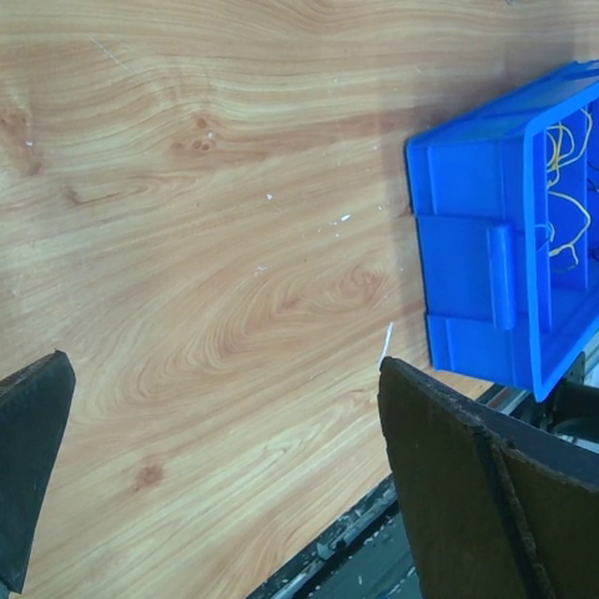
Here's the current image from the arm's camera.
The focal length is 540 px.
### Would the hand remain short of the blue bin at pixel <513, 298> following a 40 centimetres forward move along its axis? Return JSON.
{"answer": false}

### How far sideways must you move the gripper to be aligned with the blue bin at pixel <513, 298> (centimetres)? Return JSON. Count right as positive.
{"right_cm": 19.4}

